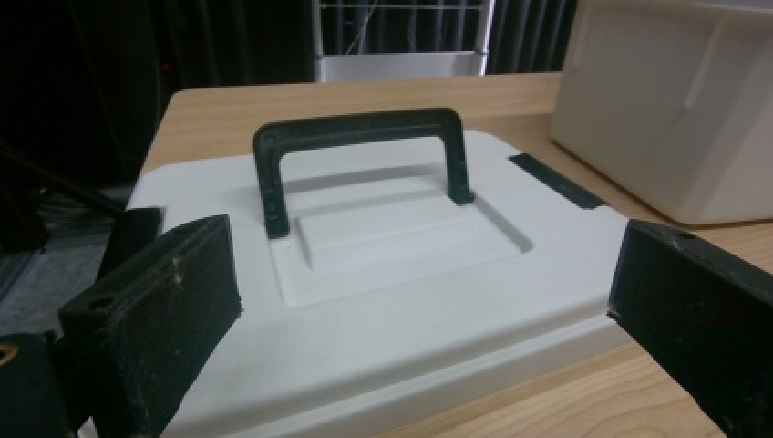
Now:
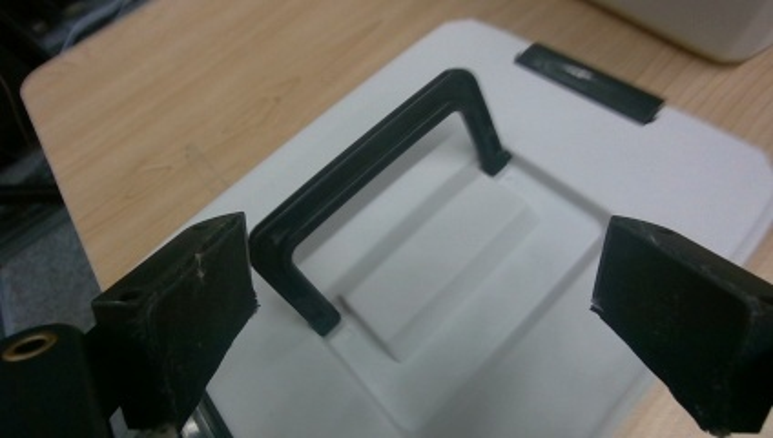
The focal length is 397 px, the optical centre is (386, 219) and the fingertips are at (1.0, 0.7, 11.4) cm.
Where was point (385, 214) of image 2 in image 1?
[360, 192]
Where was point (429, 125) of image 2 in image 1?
[414, 131]
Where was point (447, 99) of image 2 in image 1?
[435, 122]
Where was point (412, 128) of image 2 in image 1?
[400, 124]
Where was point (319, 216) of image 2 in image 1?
[313, 142]
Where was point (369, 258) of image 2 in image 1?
[332, 207]
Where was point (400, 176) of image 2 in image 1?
[385, 180]
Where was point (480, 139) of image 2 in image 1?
[451, 169]
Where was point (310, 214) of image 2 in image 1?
[307, 134]
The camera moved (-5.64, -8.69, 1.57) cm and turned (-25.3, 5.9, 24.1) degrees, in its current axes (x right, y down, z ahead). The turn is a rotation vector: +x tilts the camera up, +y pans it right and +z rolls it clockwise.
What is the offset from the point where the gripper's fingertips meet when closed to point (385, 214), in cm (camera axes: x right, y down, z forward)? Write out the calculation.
In image 1: (360, 192)
Lens distortion: small
With the camera's turn undone = (360, 192) rotated by (25.3, -5.9, -24.1) degrees = (262, 27)
Shift in y = 27 - 214 = -187 px
Pixels from centre = 27 - 219 = -192 px
Depth = (focal length · move down - pixels from centre · move ahead) / shift = (397 · (-8.69) - (-192) · 1.57) / (-187) = (-3449.93 - (-301.44)) / (-187) = -3148.49 / (-187) = 16.8 cm
Right of the camera = (x - centre x) · depth / focal length = (385 - 386) · 16.8 / 397 = 0.0 cm
Down from the camera = (y - centre y) · depth / focal length = (214 - 219) · 16.8 / 397 = -0.2 cm
Offset = (right, down, depth) - fingertips = (0.0, -0.2, 16.8) - (1.0, 0.7, 11.4) = (-1.0, -0.9, 5.4) cm
Between the fingers? no
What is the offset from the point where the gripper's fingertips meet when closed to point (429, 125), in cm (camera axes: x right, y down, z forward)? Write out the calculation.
In image 1: (414, 131)
Lens distortion: small
With the camera's turn undone = (414, 131) rotated by (25.3, -5.9, -24.1) degrees = (285, -79)
Shift in y = -79 - 125 = -204 px
Pixels from centre = -79 - 219 = -298 px
Depth = (focal length · move down - pixels from centre · move ahead) / shift = (397 · (-8.69) - (-298) · 1.57) / (-204) = (-3449.93 - (-467.86)) / (-204) = -2982.07 / (-204) = 14.6 cm
Right of the camera = (x - centre x) · depth / focal length = (429 - 386) · 14.6 / 397 = 1.6 cm
Down from the camera = (y - centre y) · depth / focal length = (125 - 219) · 14.6 / 397 = -3.5 cm
Offset = (right, down, depth) - fingertips = (1.6, -3.5, 14.6) - (1.0, 0.7, 11.4) = (0.6, -4.2, 3.2) cm
Between the fingers? no
